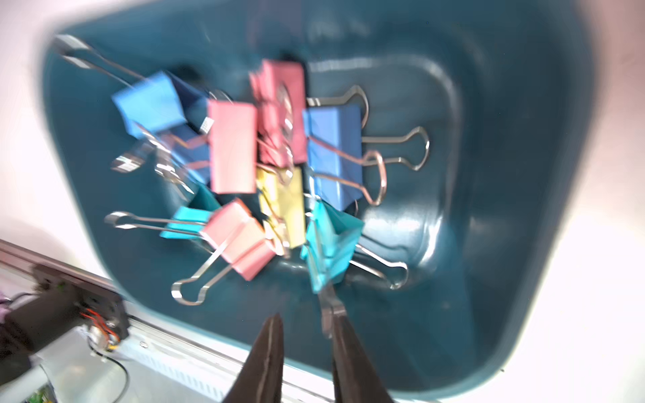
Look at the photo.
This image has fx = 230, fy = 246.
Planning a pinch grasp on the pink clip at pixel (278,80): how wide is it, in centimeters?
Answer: around 2.7 cm
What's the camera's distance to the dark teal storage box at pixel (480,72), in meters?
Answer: around 0.096 m
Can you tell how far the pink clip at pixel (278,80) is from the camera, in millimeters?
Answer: around 129 mm
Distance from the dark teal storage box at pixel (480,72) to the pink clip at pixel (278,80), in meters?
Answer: around 0.098 m
